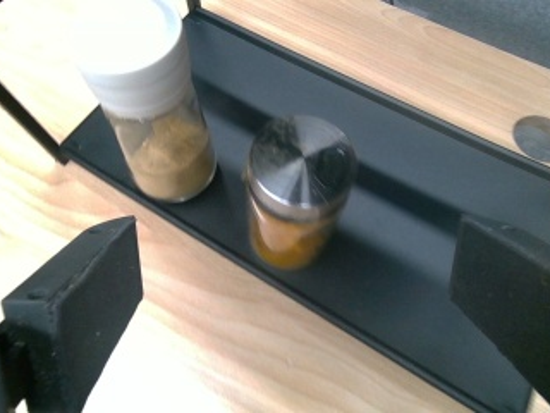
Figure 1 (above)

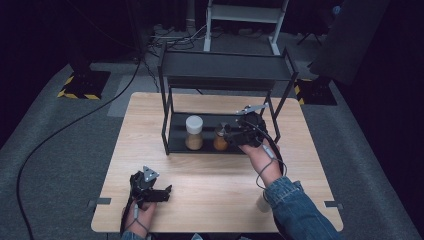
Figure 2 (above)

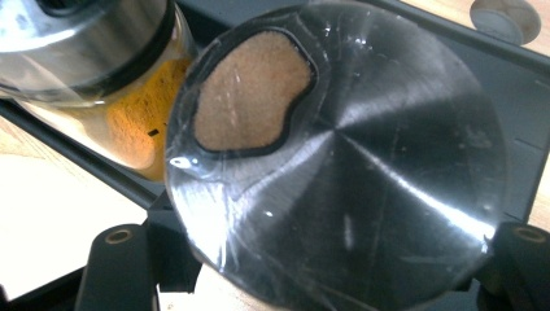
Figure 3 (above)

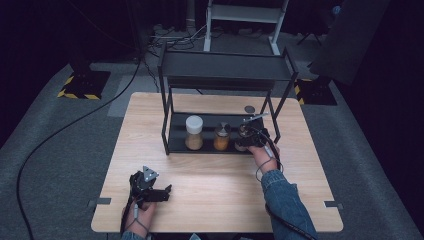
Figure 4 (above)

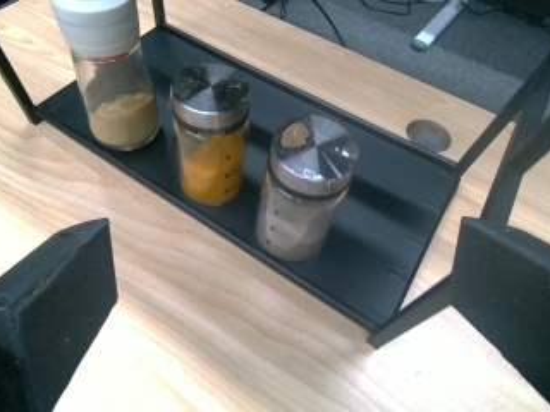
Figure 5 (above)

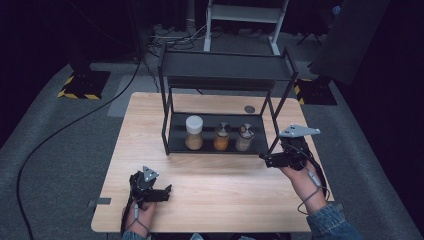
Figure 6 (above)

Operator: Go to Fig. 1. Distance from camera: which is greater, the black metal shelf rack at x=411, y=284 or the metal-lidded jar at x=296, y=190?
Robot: black metal shelf rack
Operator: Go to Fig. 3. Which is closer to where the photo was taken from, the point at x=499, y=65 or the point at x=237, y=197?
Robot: point at x=237, y=197
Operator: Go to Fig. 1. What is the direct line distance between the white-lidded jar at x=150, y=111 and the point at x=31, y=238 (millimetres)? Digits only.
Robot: 171
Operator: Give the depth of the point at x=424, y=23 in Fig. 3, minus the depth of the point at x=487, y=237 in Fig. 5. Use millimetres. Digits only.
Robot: 140
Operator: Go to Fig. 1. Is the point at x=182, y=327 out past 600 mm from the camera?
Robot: No.
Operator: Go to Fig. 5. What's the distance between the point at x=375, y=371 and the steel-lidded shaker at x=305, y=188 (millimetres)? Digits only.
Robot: 152
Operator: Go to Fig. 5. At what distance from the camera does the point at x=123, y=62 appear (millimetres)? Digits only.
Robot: 284
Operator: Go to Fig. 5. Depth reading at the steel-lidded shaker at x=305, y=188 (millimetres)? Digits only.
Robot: 232
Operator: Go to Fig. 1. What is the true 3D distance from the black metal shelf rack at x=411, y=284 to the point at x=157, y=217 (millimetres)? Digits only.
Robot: 207
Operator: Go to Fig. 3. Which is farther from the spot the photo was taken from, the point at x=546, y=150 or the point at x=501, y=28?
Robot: point at x=501, y=28
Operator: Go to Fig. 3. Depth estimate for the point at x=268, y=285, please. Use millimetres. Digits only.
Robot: 64
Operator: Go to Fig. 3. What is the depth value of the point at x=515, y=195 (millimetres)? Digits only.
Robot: 173
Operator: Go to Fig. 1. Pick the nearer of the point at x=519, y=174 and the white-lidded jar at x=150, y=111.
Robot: white-lidded jar at x=150, y=111
